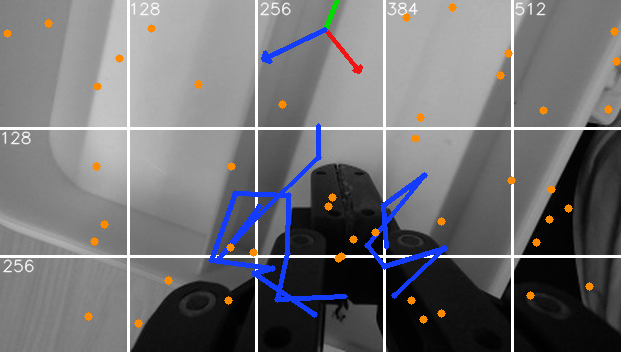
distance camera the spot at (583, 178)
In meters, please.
0.268
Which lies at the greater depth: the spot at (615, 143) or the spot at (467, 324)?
spot at (615, 143)
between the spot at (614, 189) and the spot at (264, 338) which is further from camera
spot at (614, 189)
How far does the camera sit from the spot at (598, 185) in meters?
0.256
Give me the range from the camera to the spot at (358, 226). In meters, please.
0.082
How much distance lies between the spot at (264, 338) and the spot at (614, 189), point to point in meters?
0.315
